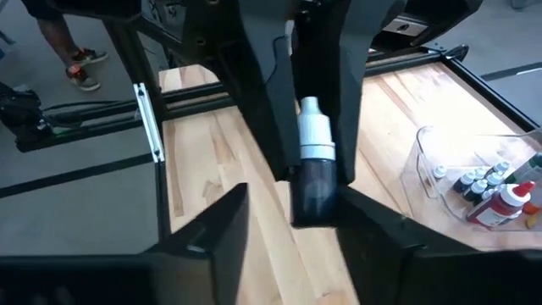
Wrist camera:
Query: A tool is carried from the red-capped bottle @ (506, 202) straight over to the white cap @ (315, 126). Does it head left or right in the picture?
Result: left
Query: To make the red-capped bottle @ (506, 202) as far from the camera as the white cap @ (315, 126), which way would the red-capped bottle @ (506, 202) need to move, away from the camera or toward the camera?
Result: toward the camera
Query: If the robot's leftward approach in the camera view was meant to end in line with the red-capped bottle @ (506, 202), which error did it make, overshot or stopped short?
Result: overshot
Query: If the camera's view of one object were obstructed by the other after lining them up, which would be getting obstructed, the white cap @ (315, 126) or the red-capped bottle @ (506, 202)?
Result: the red-capped bottle
